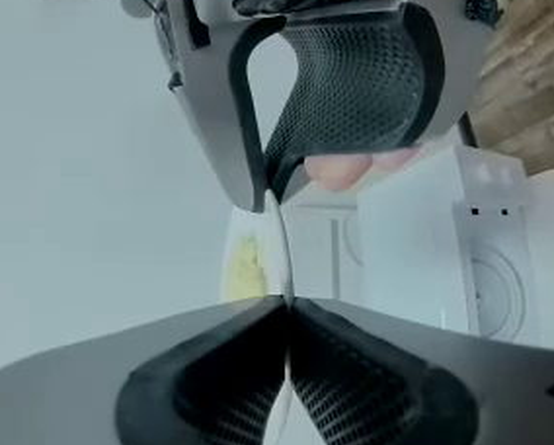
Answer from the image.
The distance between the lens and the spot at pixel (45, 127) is 22.3 inches.
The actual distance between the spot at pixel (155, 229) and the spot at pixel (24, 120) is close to 16.4 inches.
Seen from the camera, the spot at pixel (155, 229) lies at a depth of 25.2 inches.
